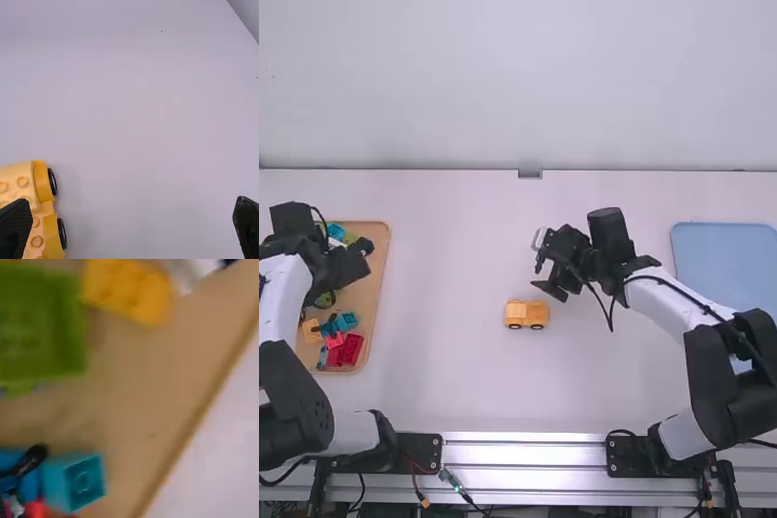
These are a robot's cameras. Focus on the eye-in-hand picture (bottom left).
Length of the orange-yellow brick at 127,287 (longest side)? approx. 62mm
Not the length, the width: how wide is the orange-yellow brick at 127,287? approx. 36mm
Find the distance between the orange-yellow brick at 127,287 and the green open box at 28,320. approx. 63mm
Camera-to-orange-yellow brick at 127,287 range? approx. 190mm
